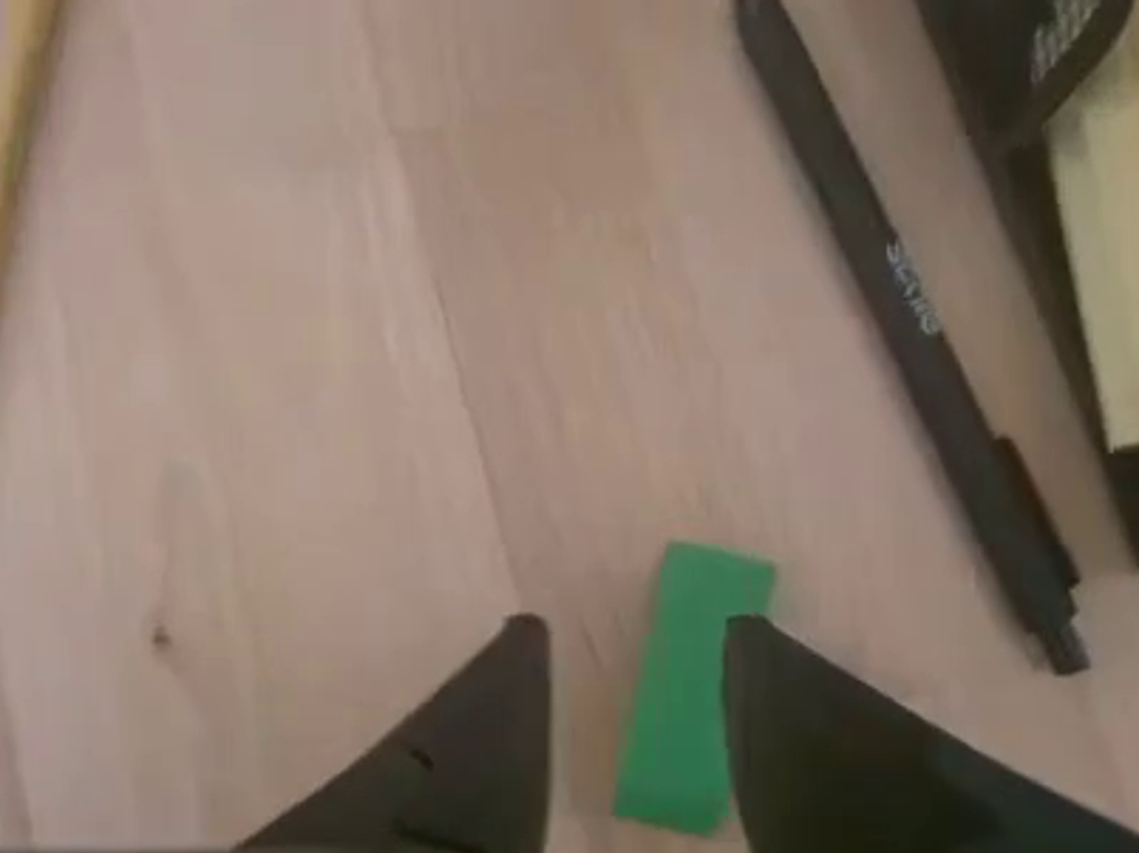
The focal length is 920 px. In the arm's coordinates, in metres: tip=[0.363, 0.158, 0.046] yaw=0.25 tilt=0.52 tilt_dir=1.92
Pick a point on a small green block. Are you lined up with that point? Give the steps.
Small green block: pixel (689, 724)
Going straight down, the gripper lands at: (647, 661)
Error right in the picture ≈ 0.007 m
Error up in the picture ≈ -0.010 m
Picture right, in the arm's axes = (cos(yaw), sin(yaw)) = (cos(0.25), sin(0.25)) = (0.969, 0.247)
Picture up, in the arm's axes = (-sin(yaw), cos(yaw)) = (-0.247, 0.969)
Move = error right × picture right + error up × picture up = 0.007 × (0.969, 0.247) + (-0.010) × (-0.247, 0.969) = (0.009, -0.008) m
Goal = tip + move = (0.363, 0.158) + (0.009, -0.008) = (0.372, 0.150) m
Length of the move = √(0.009² + (-0.008)²) = 0.012 m
Lined up (within 0.02 m)? 0.012 < 0.02, so yes
